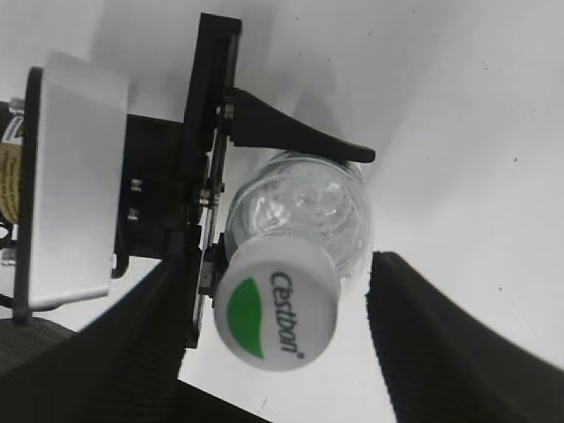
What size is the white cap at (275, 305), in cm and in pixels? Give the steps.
Real span ~ 3.3 cm
Edges: (267, 369), (284, 236)
Apparent span = sqrt((284 - 267)**2 + (369 - 236)**2) = 134 px
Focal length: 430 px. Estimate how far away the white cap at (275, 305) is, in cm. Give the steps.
Depth = focal length * real span / apparent span = 430 * 3.3 / 134 = 10.6 cm
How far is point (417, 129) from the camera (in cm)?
25.5
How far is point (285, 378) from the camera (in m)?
0.310
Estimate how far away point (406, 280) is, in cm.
9.9
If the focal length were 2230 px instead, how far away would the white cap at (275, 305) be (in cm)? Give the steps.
Depth = focal length * real span / apparent span = 2230 * 3.3 / 134 = 54.9 cm
